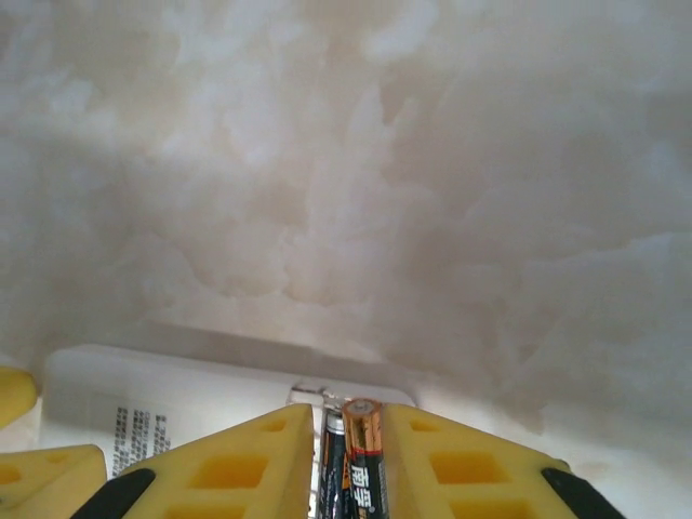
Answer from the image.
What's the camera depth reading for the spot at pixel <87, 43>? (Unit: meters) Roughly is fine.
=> 0.17 m
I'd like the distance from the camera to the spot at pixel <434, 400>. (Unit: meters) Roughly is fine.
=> 0.13 m
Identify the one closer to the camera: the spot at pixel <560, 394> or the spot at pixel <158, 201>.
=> The spot at pixel <560, 394>
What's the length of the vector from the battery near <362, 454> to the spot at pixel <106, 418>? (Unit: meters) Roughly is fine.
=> 0.08 m
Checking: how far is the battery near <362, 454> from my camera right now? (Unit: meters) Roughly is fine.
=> 0.11 m
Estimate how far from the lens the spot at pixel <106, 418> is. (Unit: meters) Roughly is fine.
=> 0.14 m
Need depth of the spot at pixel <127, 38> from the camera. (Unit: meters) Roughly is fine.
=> 0.17 m
